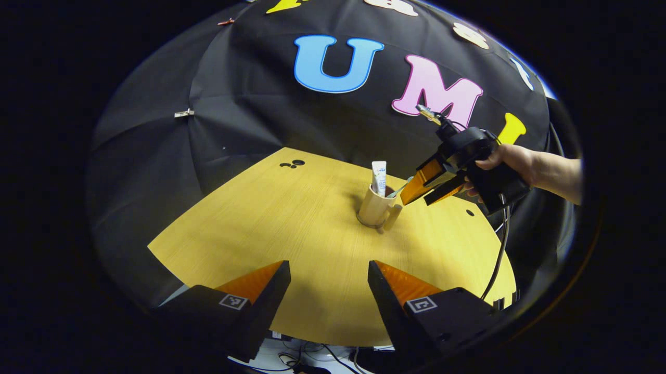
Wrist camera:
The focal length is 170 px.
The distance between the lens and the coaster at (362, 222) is 0.432 m.
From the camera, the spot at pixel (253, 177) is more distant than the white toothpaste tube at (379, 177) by 0.116 m.
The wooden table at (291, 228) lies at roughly 0.365 m from the camera.
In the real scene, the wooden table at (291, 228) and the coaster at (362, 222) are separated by 0.187 m, point to point.
